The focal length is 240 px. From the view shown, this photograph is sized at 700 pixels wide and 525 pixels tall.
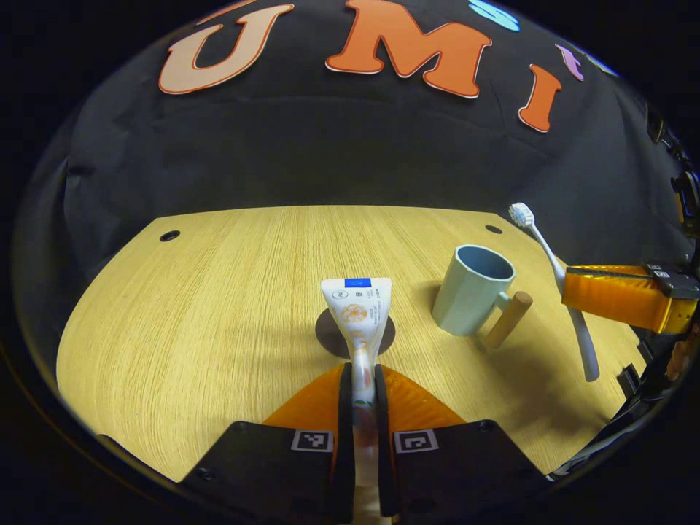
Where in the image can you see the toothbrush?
(585, 347)

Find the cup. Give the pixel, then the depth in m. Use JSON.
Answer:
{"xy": [471, 290], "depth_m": 0.233}

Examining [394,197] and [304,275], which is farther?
[394,197]

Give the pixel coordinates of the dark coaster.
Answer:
(332,337)

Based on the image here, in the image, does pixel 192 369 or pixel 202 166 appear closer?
pixel 192 369

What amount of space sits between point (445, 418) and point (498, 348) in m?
0.249

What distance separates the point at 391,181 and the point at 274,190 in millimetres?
311

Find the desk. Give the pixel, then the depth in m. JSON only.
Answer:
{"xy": [201, 321], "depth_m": 0.259}

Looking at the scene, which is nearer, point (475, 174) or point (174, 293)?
point (174, 293)

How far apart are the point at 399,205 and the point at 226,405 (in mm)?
655

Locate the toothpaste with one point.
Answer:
(358, 314)

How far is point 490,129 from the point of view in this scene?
0.477m

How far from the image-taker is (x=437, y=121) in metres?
0.466

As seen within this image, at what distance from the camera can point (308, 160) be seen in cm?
50.9

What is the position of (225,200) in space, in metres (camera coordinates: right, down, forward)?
(-0.334, -0.190, 0.542)

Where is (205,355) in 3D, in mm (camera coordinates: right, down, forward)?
(-172, 122, 216)

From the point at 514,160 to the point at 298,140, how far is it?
63.8cm

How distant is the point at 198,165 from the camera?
1.454 ft

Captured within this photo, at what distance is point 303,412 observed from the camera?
0.272ft

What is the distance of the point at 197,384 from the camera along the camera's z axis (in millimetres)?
183

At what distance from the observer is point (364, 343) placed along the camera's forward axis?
0.432ft

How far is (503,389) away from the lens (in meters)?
0.196
